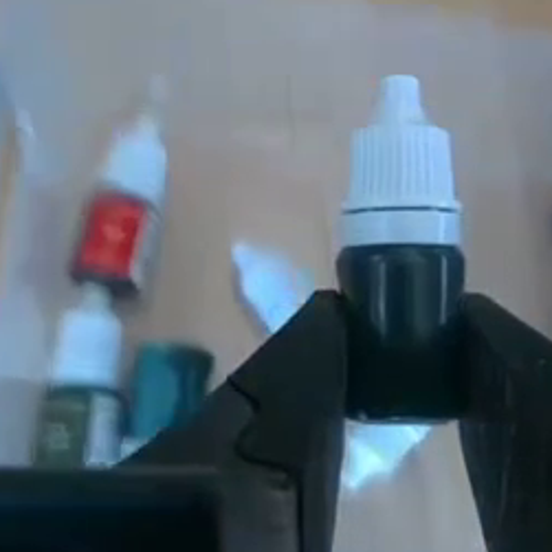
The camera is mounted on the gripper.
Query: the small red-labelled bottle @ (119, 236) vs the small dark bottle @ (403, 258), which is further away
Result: The small red-labelled bottle
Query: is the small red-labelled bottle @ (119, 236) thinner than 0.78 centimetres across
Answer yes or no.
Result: No
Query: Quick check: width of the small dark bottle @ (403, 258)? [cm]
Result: 1.6 centimetres
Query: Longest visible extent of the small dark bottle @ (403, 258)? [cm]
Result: 5.1 centimetres
